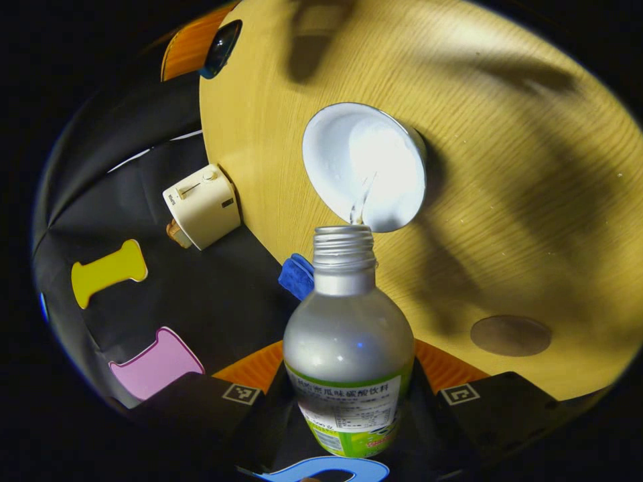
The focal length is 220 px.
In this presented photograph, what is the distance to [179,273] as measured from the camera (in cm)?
45.3

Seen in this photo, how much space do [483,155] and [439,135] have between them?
1.13 inches

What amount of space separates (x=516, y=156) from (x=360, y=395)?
0.479ft

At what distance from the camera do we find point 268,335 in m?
0.428

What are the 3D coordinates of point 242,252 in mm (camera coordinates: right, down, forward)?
(-217, 35, 558)

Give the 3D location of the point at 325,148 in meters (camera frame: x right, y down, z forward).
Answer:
(0.001, -0.062, 0.117)

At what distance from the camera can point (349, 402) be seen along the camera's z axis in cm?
6.5

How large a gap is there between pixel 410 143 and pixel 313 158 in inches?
2.64

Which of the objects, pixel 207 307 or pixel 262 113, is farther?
pixel 207 307

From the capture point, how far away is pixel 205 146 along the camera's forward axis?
48.6 centimetres

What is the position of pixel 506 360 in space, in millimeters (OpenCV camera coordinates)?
(220, 171, 146)

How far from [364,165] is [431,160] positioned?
4.2cm

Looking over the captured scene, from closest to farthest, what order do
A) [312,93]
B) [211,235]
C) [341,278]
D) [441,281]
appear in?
[341,278], [312,93], [441,281], [211,235]

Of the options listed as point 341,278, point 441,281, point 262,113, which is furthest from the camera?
point 262,113

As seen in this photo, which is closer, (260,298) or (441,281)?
(441,281)

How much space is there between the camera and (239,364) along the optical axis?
3.61 inches

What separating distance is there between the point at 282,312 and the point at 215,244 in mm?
284

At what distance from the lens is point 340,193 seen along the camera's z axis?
132mm

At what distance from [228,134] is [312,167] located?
316 mm

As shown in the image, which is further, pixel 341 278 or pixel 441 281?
pixel 441 281

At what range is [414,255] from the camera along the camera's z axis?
0.574 ft

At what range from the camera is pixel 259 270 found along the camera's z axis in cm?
53.8

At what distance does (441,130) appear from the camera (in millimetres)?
89
